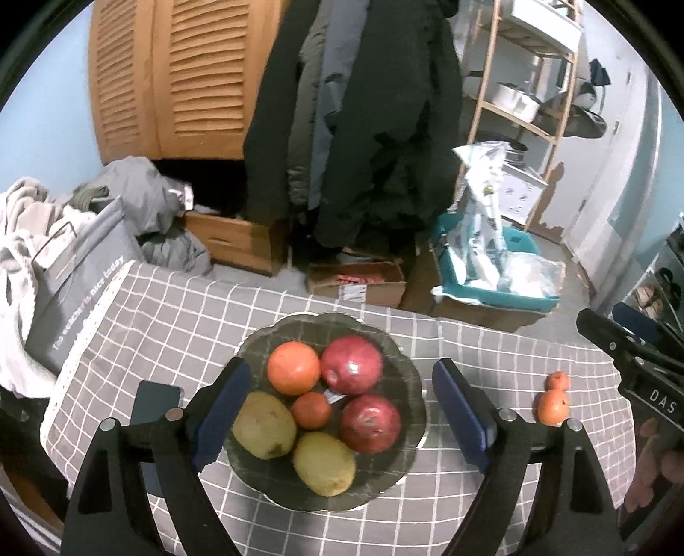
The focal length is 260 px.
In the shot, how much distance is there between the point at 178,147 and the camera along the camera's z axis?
571 millimetres

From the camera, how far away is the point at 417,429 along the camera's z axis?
25.4cm

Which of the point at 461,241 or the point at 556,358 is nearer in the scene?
the point at 556,358

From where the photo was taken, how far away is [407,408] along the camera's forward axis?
28.0cm

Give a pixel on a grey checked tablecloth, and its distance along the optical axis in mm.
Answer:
(470, 347), 371 mm

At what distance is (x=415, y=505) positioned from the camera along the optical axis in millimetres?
216

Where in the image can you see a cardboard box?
(359, 284)

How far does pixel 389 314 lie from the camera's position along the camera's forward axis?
1.291ft

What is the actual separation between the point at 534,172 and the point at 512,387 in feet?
2.27

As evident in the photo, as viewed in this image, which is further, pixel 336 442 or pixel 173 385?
pixel 173 385

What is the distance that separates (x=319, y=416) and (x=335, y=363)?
0.06 metres

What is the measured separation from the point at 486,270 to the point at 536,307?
0.18m

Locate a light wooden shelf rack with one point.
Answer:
[534, 86]

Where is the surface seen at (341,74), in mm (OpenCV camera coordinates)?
(2, -388, 360)

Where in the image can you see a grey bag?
(77,291)

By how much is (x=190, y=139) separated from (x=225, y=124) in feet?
0.43

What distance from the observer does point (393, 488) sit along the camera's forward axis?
23.6 centimetres

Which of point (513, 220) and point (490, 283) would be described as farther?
point (513, 220)

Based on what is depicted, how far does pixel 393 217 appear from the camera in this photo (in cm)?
61.5

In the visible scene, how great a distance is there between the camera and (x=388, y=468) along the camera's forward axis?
24.8 cm

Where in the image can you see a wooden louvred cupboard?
(170, 77)

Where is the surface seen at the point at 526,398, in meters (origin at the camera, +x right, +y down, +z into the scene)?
(0.311, 0.184, 0.331)

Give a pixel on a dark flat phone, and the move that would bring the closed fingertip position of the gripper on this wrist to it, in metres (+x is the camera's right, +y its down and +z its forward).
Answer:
[154,400], offset (-0.250, 0.115, 0.135)
